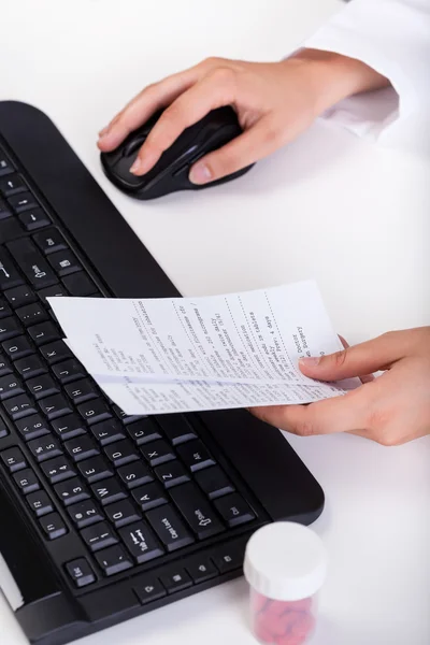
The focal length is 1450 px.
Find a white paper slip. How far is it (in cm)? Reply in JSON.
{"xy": [203, 348], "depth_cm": 90.7}
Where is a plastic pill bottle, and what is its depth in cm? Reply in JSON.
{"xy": [284, 582], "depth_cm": 76.0}
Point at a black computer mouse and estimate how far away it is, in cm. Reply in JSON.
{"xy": [172, 156], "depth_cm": 106.3}
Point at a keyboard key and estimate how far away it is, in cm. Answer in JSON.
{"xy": [197, 511], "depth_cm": 84.7}
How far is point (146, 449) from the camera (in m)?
0.874
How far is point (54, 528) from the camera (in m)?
0.831
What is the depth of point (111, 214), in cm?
104.5
